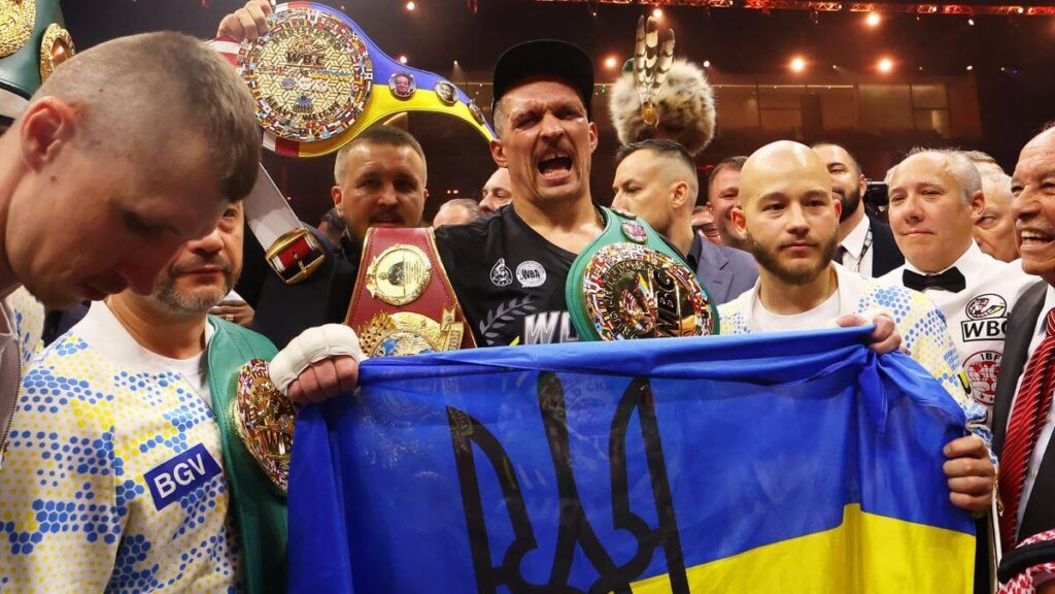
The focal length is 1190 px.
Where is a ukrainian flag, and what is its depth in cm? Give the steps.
Pixel: (632, 471)
Edges: (295, 476), (943, 461)
Size in the image = √((943 − 295)² + (476 − 461)²) = 648 px
True size ≈ 91.3 cm
Depth = focal length × true size / size in the image = 1190 × 91.3 / 648 = 167.7 cm
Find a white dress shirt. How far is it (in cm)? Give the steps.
Pixel: (978, 312)
Edges: (972, 241), (989, 421)
Size in the image = √((989 − 972)² + (421 − 241)²) = 181 px
True size ≈ 38.7 cm
Depth = focal length × true size / size in the image = 1190 × 38.7 / 181 = 254.4 cm
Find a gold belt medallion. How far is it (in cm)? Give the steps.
Pixel: (264, 421)
Edges: (249, 362), (282, 491)
Size in the image = √((282 − 249)² + (491 − 362)²) = 133 px
True size ≈ 18.5 cm
Depth = focal length × true size / size in the image = 1190 × 18.5 / 133 = 165.5 cm
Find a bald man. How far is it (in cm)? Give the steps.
Pixel: (832, 290)
Edges: (741, 172), (991, 499)
Size in the image = √((991 − 741)² + (499 − 172)²) = 412 px
True size ≈ 74.3 cm
Depth = focal length × true size / size in the image = 1190 × 74.3 / 412 = 214.6 cm
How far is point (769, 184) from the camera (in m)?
2.182
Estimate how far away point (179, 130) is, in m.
1.308
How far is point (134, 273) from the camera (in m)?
1.346
